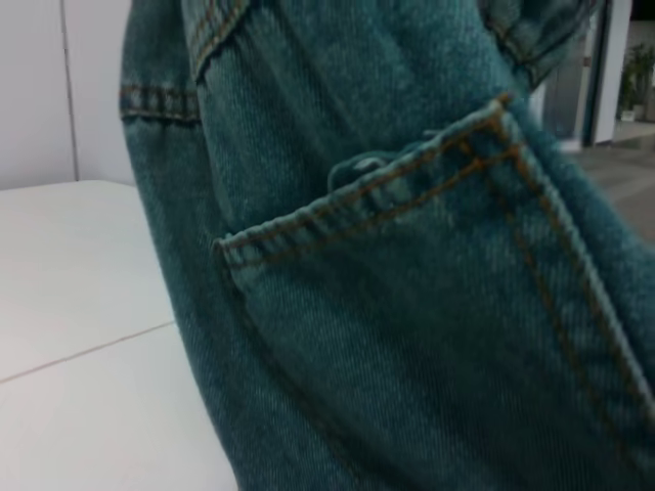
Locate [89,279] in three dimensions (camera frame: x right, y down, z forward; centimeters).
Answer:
(-21.0, 2.8, 57.1)

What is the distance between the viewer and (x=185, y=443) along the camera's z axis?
327 mm

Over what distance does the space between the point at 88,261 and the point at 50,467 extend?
35.0 cm

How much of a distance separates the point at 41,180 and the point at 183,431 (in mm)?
819

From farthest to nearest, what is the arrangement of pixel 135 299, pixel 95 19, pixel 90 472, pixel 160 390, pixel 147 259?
1. pixel 95 19
2. pixel 147 259
3. pixel 135 299
4. pixel 160 390
5. pixel 90 472

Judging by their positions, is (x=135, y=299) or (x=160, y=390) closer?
(x=160, y=390)

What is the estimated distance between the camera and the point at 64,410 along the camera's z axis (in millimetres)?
355

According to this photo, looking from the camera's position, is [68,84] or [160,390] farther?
[68,84]

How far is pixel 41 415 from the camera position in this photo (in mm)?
350

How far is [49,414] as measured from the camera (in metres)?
0.351

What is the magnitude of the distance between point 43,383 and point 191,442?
0.392ft

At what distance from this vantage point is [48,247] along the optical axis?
2.206 ft

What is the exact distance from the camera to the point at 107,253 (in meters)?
0.656

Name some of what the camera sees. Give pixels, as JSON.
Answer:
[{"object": "patch pocket", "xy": [430, 308]}]

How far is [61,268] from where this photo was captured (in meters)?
0.603

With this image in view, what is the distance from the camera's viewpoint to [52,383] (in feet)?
1.268

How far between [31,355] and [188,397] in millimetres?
127

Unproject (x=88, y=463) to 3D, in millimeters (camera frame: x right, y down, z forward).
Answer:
(-114, 106, 309)
